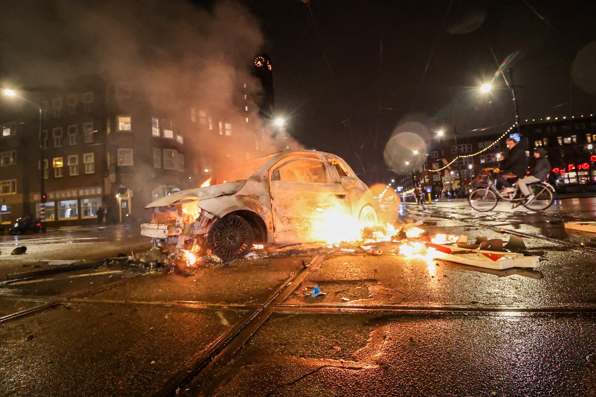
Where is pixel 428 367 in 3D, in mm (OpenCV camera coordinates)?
(651, 844, 1484)

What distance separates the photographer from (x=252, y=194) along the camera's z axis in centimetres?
457

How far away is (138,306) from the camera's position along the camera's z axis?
264 centimetres

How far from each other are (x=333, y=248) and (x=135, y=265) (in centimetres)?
316

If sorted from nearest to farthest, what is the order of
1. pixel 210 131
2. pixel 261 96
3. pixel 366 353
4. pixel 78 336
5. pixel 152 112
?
pixel 366 353
pixel 78 336
pixel 210 131
pixel 261 96
pixel 152 112

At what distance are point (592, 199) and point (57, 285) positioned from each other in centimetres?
1844

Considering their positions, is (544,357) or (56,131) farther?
(56,131)

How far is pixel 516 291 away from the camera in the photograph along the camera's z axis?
242cm

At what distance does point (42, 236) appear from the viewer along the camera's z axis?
14609 mm

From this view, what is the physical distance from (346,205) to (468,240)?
2.08m

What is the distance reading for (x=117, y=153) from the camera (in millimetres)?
23328

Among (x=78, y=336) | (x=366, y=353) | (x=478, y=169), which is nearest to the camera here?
(x=366, y=353)

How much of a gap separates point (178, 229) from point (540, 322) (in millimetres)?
4067

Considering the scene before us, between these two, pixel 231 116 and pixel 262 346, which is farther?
pixel 231 116

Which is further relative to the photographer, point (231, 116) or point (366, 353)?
point (231, 116)

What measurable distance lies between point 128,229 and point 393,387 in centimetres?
1643

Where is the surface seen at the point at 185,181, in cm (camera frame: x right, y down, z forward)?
(-982, -150, 2584)

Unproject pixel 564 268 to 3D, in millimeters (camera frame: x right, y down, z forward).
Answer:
(2652, 699, 2953)

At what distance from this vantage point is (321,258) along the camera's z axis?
4227mm

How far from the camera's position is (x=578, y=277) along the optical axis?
266 cm

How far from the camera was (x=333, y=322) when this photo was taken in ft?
6.74

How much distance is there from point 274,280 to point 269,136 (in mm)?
11139

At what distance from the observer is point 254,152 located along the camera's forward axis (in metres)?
11.7
